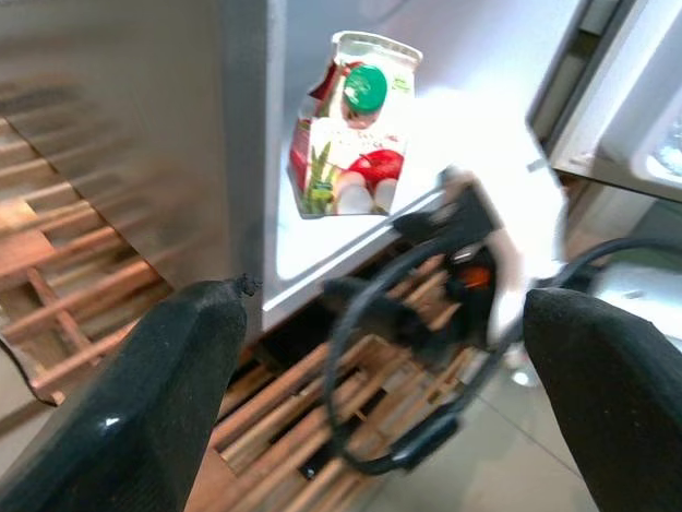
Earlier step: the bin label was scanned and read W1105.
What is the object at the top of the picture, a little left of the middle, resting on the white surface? A drink carton
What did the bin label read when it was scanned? W1105
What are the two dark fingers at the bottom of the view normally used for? They are used to grip and hold objects.
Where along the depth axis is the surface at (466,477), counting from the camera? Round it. 85cm
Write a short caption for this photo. Gripper reaching toward a carton above wooden slats
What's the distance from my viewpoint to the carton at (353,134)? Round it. 29cm
